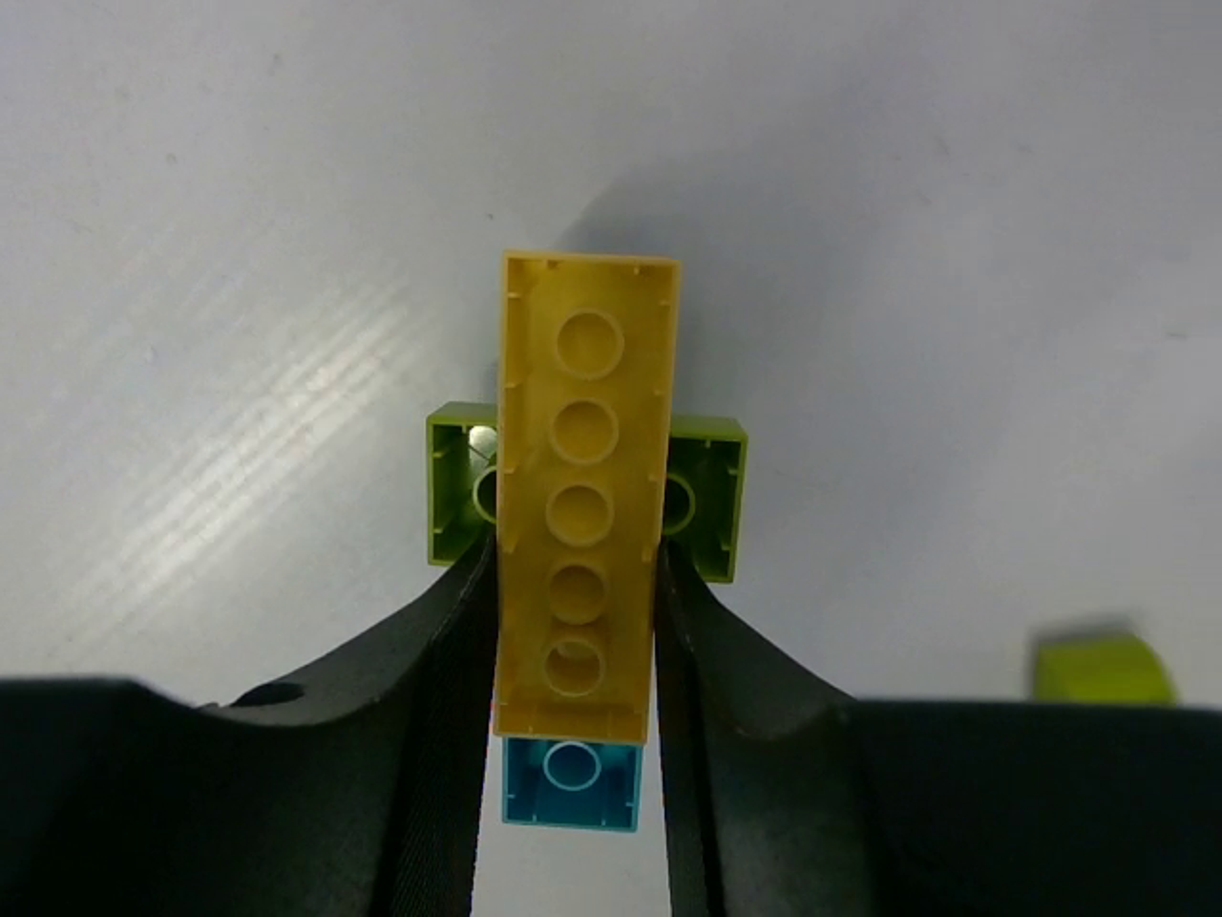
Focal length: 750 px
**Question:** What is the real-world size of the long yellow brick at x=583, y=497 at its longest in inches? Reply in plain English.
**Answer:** Measured end to end, the long yellow brick at x=583, y=497 is approximately 3.5 inches.

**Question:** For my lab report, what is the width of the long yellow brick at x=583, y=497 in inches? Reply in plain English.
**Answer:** To grasp the long yellow brick at x=583, y=497, the gripper must open about 1.2 inches.

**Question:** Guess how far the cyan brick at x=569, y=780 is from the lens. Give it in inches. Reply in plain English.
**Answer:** The cyan brick at x=569, y=780 has a depth from the camera of 6.3 inches.

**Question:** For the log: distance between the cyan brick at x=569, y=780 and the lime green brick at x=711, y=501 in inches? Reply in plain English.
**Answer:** Straight-line distance, the cyan brick at x=569, y=780 to the lime green brick at x=711, y=501: 2.6 inches.

